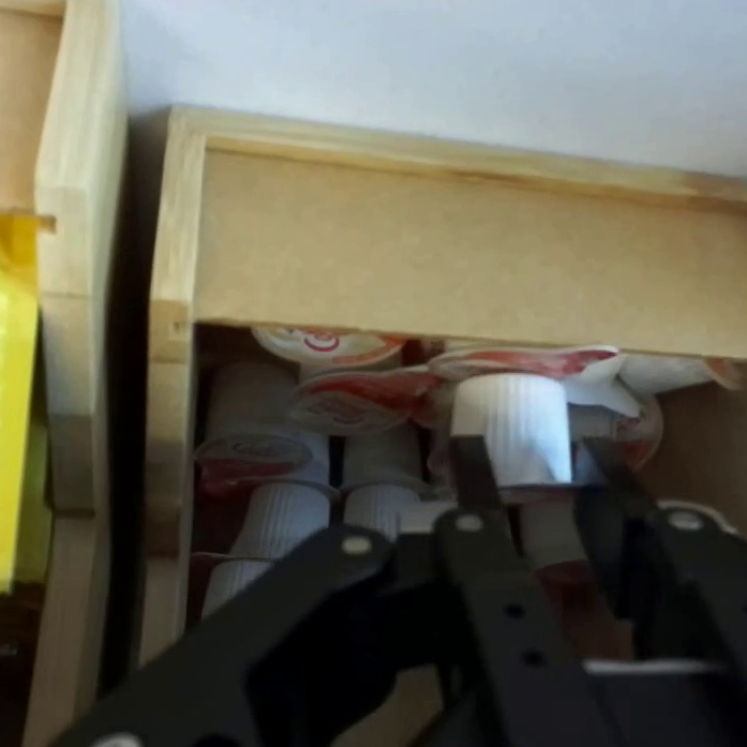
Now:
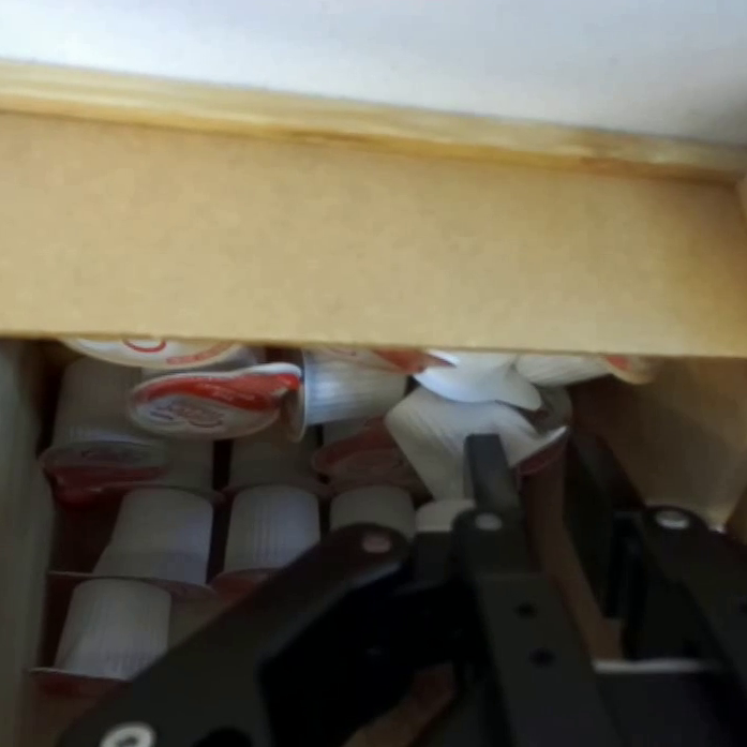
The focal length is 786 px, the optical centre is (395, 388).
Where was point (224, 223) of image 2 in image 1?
[407, 243]
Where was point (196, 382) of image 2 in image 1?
[353, 380]
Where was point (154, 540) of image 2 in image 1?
[283, 528]
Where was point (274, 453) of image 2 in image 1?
[392, 453]
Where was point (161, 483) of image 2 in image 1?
[289, 479]
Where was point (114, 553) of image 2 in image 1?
[246, 538]
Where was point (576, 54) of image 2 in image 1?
[689, 112]
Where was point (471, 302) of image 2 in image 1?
[604, 312]
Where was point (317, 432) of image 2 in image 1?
[426, 435]
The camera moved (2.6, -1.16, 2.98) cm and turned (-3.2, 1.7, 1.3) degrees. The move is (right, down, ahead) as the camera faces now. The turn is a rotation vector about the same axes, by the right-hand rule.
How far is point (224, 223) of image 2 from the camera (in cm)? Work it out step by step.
In image 1: (407, 243)
Lens distortion: small
Without the rotation = (407, 243) rotated by (3.2, -1.7, -1.3) degrees = (380, 197)
Shift in x = 380 − 224 = 156 px
Pixels from centre = 380 − 395 = -15 px
Depth = (focal length × move right − pixels from centre × move ahead) / shift = (786 × 2.6 − (-15) × 2.98) / 156 = (2043.6 − (-44.7)) / 156 = 2088.3 / 156 = 13.4 cm
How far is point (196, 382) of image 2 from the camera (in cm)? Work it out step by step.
In image 1: (353, 380)
Lens distortion: small
Without the rotation = (353, 380) rotated by (3.2, -1.7, -1.3) degrees = (329, 337)
Shift in x = 329 − 196 = 133 px
Pixels from centre = 329 − 395 = -66 px
Depth = (focal length × move right − pixels from centre × move ahead) / shift = (786 × 2.6 − (-66) × 2.98) / 133 = (2043.6 − (-196.68)) / 133 = 2240.28 / 133 = 16.8 cm
